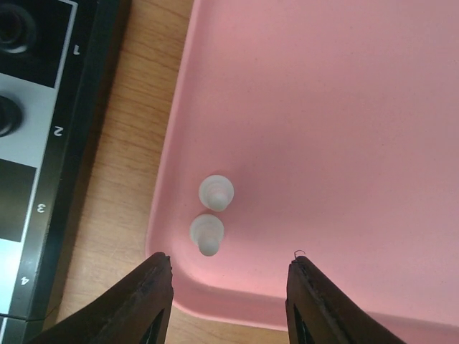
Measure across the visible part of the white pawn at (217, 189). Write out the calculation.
Physical span ≈ 1.6 cm
Edges: (204, 206), (227, 178)
Span in pixels = √((227 − 204)² + (206 − 178)²) = 36 px
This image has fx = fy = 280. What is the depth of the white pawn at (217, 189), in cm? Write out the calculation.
Depth = focal length × physical span ÷ span in pixels = 280 × 1.6 ÷ 36 = 12.4 cm
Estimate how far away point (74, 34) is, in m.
0.105
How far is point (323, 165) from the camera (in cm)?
13.4
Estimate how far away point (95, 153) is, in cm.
12.5
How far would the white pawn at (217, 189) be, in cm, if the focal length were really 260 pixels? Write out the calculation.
Depth = focal length × physical span ÷ span in pixels = 260 × 1.6 ÷ 36 = 11.6 cm
